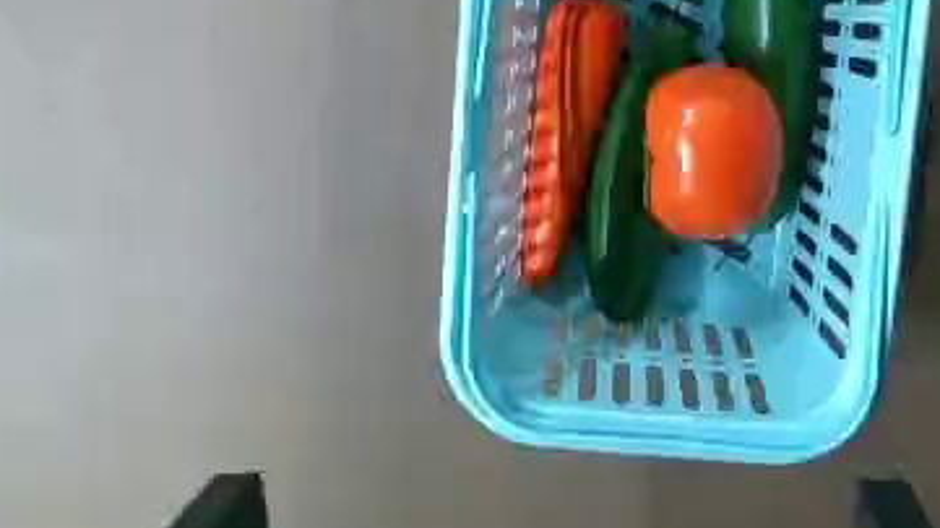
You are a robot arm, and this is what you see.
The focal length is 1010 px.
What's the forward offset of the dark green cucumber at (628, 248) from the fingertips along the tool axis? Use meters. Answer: 0.390 m
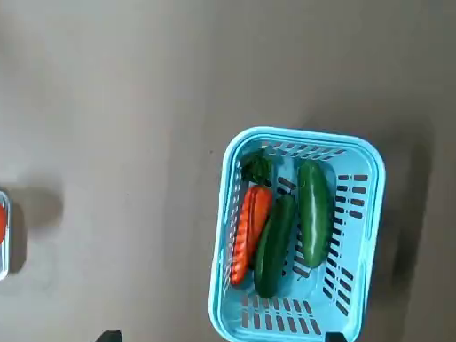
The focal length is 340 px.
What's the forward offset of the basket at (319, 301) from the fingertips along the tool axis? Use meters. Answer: 0.385 m
